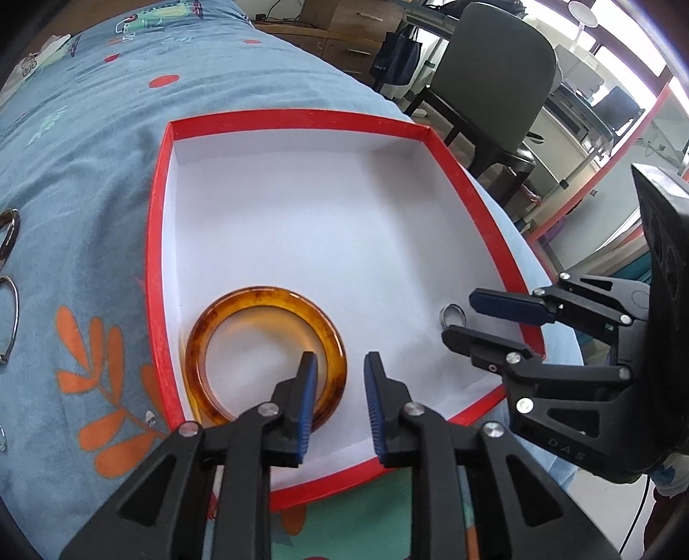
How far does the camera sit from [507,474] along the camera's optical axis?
0.046 metres

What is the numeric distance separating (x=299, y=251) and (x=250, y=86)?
229 millimetres

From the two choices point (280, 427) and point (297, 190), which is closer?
point (280, 427)

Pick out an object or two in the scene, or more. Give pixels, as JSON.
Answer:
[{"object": "thin silver bangle", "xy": [11, 319]}, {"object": "dark chair", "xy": [495, 86]}, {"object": "amber bangle", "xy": [259, 297]}, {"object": "small dark metal ring", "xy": [443, 317]}, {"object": "dark bangle", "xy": [9, 233]}]

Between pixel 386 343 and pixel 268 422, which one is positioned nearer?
pixel 268 422

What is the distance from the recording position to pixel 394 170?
20.2 centimetres

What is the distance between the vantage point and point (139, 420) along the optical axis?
0.085m

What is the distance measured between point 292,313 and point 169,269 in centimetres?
6.7

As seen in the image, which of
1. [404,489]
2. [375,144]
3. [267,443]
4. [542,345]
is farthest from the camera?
[375,144]

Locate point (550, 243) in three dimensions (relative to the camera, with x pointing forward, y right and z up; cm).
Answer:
(168.9, 176.8, 39.3)

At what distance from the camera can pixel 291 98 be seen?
0.221 m

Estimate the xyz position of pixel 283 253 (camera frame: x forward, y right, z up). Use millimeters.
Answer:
(144, -32, 20)

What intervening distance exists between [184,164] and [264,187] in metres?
0.063

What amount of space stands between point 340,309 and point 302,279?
0.026 meters

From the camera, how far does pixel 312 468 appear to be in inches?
4.07

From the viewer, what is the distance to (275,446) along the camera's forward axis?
2.60 inches

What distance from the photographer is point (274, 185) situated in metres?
0.161

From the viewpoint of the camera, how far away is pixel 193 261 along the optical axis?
0.412ft
